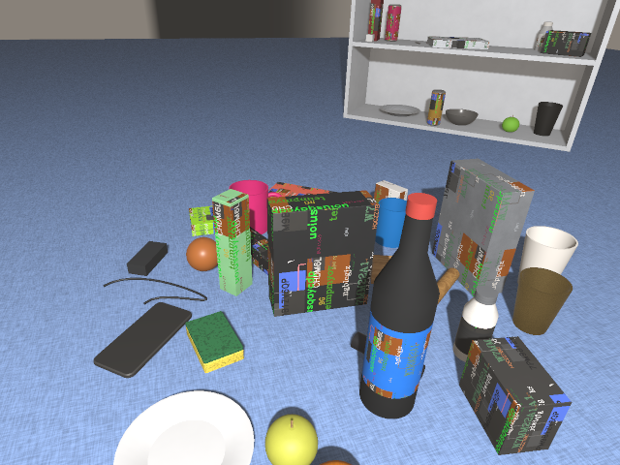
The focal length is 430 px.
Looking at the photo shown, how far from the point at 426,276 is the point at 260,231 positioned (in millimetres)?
549

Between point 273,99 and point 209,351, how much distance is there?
5.724 feet

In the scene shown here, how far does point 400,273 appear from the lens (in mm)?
469

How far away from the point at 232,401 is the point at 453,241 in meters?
0.514

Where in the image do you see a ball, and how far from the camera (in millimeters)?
[202,254], 795 millimeters

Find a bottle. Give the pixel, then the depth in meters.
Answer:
(477, 320), 0.613 meters

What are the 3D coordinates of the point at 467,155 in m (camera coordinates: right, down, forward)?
(0.545, -0.267, 1.486)

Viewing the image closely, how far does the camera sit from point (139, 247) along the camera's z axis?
0.902 metres

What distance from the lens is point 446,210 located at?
0.850 metres

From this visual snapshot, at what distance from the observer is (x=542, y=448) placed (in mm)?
529

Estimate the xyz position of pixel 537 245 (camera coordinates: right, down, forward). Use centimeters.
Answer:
(40.1, 2.3, 76.1)

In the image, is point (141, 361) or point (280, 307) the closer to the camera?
point (141, 361)

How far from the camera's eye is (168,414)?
54.2cm

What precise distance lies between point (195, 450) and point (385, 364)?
0.250 m

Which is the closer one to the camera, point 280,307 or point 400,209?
point 280,307

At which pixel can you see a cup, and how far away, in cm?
(546, 254), 75.5 cm

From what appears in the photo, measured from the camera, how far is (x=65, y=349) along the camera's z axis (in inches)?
25.41

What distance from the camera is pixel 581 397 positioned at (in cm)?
60.4

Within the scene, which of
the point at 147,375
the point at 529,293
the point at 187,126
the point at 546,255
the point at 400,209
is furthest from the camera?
the point at 187,126

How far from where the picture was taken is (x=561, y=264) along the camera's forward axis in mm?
764
